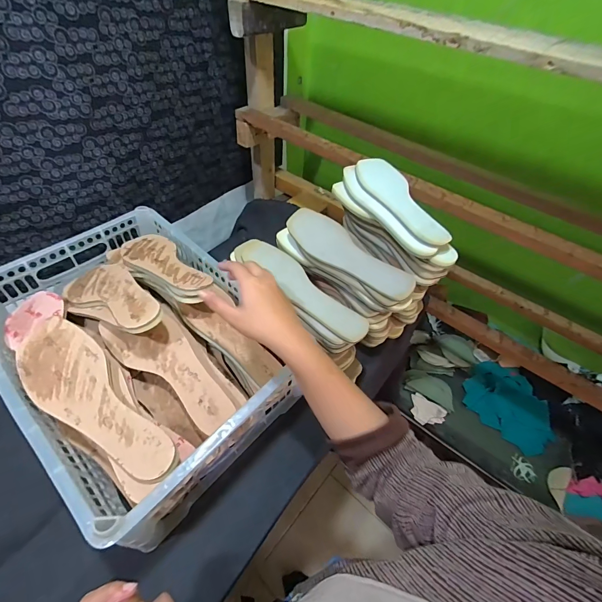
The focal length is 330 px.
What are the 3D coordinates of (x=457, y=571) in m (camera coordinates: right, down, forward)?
(0.112, 0.194, 0.233)

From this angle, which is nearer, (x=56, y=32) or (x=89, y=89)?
(x=56, y=32)

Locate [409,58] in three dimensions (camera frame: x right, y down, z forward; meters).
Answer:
(0.317, -0.707, 0.949)

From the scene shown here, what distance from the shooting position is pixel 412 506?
1.029 feet

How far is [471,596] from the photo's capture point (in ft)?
0.714

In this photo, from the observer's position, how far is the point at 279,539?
120.7 cm

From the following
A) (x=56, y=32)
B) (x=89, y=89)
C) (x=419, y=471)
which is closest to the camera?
(x=419, y=471)

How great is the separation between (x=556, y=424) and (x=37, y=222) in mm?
1248

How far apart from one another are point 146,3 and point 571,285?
1185mm

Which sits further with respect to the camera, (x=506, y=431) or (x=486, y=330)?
(x=506, y=431)

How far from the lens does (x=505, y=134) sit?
84.8 cm

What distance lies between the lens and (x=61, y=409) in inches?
14.73

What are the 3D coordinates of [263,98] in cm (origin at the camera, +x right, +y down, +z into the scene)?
(-9.1, -49.5, 79.4)

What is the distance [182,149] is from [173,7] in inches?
10.22

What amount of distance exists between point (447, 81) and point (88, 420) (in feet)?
3.641

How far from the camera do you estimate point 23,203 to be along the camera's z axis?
1.938 ft

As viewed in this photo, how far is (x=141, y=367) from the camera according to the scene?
43.8 centimetres

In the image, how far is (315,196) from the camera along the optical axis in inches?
36.63

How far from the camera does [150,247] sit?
22.01 inches

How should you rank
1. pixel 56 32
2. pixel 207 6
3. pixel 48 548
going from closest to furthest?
pixel 48 548
pixel 56 32
pixel 207 6

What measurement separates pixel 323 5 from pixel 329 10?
0.062 ft

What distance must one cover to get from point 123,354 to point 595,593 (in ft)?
1.607

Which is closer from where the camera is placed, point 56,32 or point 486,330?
point 56,32
